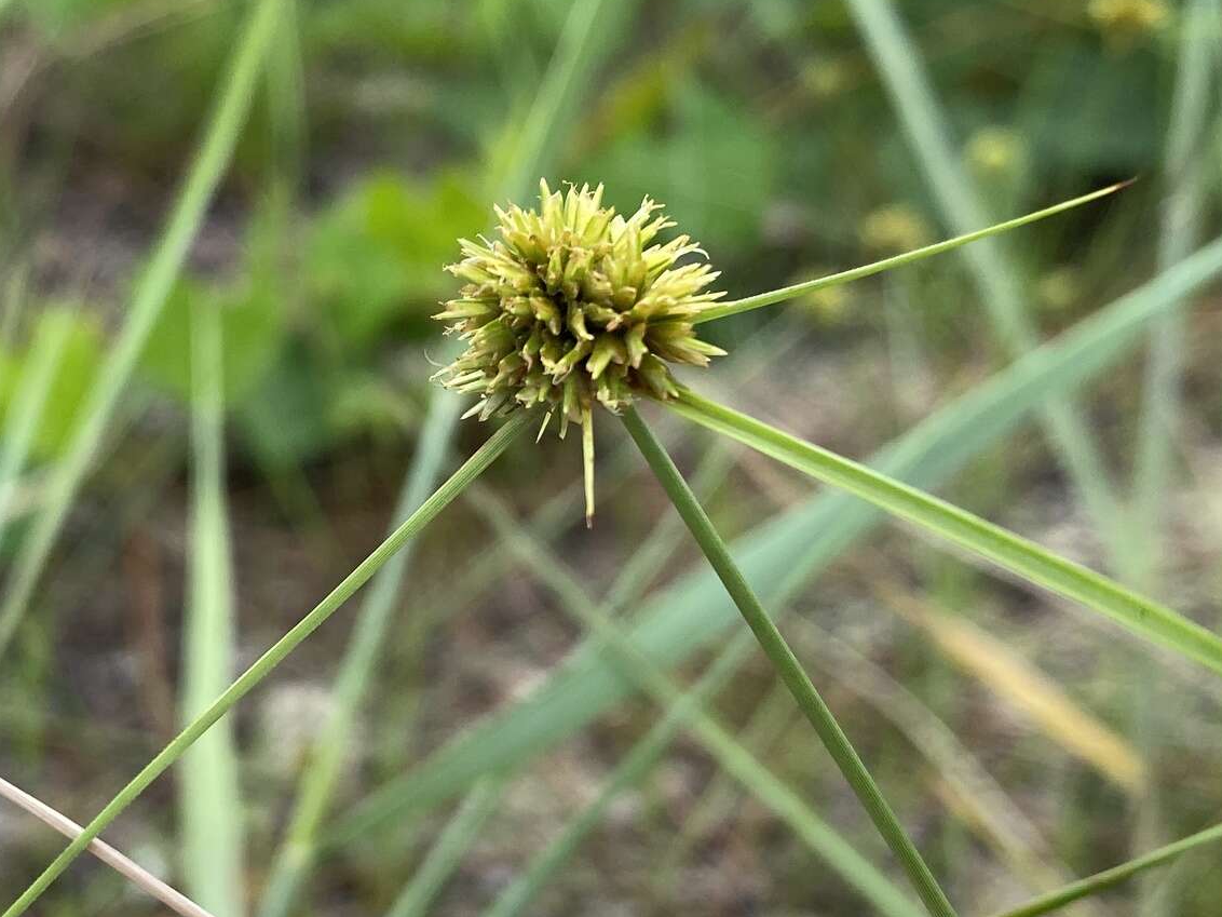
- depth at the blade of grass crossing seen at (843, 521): 0.164 m
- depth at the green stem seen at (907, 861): 0.093 m
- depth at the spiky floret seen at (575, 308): 0.091 m
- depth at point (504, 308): 0.092 m
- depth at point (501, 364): 0.093 m
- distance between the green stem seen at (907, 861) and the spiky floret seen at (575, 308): 0.031 m
